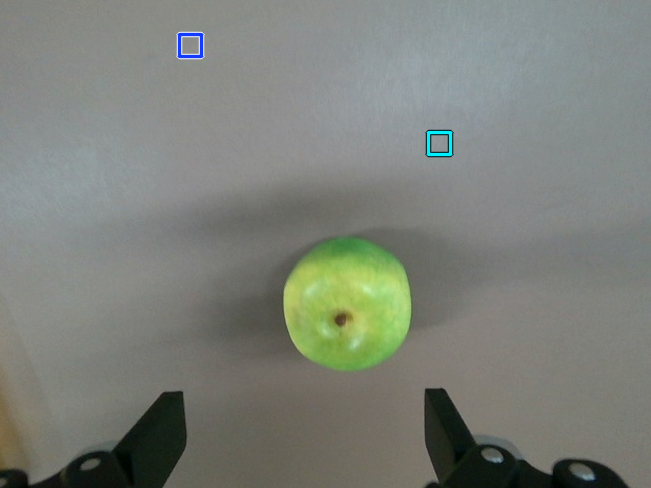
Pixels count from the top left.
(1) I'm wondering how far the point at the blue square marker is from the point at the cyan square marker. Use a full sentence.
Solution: From the point at the cyan square marker to the point at the blue square marker it is 6.9 inches.
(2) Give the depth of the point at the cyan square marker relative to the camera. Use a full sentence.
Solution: Measured from the camera, the point at the cyan square marker is 10.3 inches away.
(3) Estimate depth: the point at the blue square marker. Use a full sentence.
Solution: The point at the blue square marker is at a depth of 10.5 inches.
